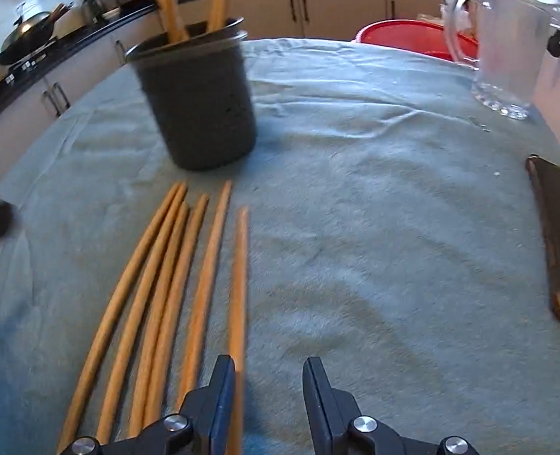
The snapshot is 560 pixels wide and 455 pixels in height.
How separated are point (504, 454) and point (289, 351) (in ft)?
0.40

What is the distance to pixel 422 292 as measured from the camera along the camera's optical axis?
0.15 meters

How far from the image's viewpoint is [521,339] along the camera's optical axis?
0.12m

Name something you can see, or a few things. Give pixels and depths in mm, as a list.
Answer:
- holder [199,100]: 183 mm
- bench [396,240]: 168 mm

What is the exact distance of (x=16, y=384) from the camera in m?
0.13

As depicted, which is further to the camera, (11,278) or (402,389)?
(11,278)

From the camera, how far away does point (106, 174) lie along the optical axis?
0.809 ft

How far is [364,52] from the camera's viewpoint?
1.218ft

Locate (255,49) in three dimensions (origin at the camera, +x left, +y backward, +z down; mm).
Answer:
(33, -408, -272)

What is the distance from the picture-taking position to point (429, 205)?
18.4 cm

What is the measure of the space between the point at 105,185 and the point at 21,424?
201mm

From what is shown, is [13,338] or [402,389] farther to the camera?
[13,338]

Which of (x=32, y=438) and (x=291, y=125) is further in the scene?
(x=291, y=125)

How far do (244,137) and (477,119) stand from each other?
0.23m

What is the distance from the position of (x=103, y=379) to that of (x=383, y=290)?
0.515 feet

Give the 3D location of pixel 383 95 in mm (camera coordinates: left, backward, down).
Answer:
(-104, -281, -138)

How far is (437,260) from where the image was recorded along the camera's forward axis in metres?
0.16

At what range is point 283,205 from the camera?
0.633ft
